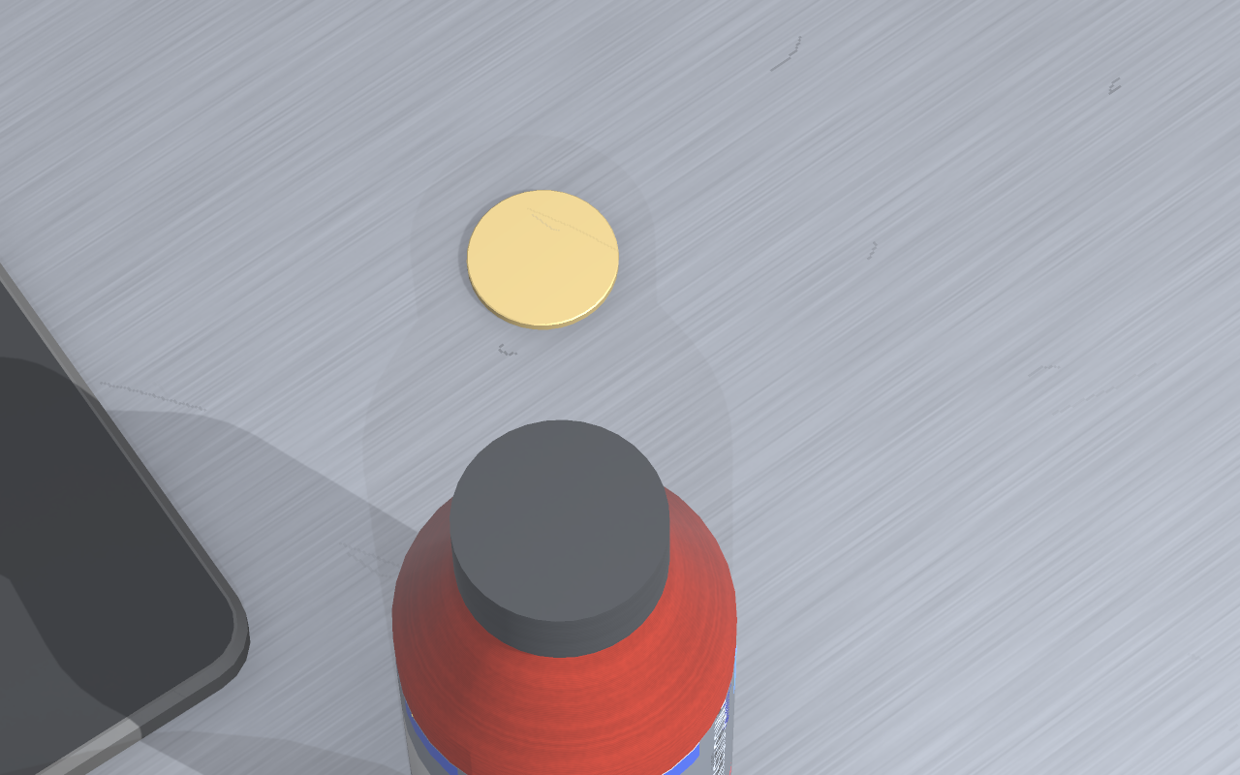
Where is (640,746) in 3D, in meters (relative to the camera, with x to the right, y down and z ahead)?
(0.003, 0.050, 0.648)

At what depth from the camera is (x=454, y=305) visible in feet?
2.508

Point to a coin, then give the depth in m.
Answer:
[542,260], 0.766 m

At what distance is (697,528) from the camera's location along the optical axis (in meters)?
0.659

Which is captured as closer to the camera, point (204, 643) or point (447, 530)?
point (447, 530)

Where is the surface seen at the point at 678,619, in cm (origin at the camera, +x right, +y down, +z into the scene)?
(0.8, 3.2, 64.4)

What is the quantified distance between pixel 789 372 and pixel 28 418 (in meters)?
0.124

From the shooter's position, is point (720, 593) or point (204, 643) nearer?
point (720, 593)

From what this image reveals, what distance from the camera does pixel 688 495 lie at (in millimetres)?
749

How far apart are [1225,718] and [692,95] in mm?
141

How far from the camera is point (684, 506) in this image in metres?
0.663

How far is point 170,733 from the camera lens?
0.732m

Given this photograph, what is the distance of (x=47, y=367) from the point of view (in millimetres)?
751

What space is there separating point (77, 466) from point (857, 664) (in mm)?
129

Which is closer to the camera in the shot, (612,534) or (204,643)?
(612,534)

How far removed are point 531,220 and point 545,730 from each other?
147 millimetres

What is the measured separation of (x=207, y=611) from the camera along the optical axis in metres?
0.732

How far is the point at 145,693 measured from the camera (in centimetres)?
72.7
